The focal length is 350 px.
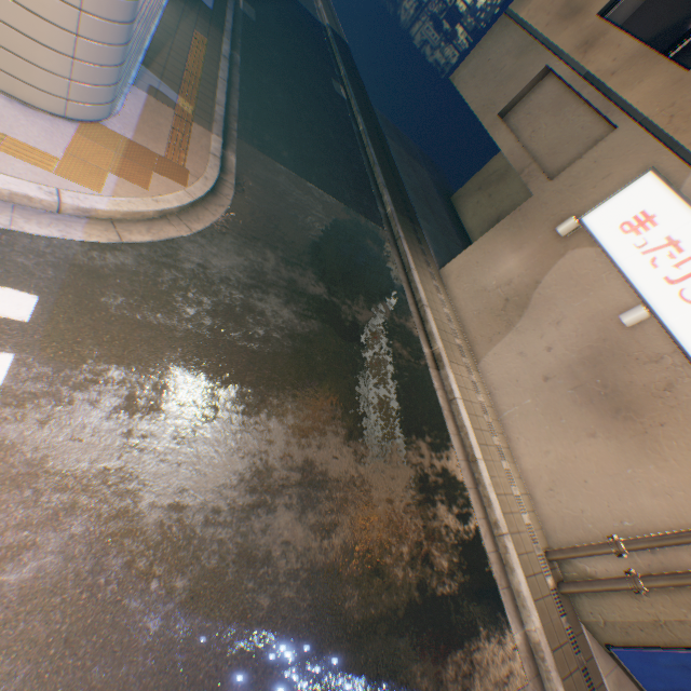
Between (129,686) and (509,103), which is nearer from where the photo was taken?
(129,686)

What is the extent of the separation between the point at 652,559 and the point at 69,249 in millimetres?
10068

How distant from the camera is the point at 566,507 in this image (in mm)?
7121

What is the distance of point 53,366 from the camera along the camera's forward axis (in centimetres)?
345

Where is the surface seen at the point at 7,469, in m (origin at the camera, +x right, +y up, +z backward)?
(-2.82, -1.03, -2.88)

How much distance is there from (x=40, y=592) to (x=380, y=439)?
4389 mm

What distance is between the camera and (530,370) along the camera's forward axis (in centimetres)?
835

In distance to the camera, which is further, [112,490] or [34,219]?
[34,219]

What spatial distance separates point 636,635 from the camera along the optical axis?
6094 millimetres

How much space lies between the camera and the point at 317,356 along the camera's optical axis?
5961mm

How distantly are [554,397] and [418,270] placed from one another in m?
4.96

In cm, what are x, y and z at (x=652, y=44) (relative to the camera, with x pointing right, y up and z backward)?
(779, 763, -877)

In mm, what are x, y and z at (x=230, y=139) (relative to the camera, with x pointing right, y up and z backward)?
(-2568, 4593, -7715)

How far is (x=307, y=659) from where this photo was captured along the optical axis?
3.56 metres

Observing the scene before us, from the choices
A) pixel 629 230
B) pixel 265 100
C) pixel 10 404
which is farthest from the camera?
pixel 265 100

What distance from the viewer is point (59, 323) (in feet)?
12.1

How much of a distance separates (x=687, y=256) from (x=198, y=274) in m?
8.70

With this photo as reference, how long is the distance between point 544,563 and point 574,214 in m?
7.85

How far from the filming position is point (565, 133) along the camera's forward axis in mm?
9477

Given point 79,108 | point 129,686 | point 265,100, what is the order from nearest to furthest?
point 129,686 < point 79,108 < point 265,100

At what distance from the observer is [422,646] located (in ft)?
14.6

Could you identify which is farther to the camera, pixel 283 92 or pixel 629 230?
pixel 283 92

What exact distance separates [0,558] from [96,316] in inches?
93.4
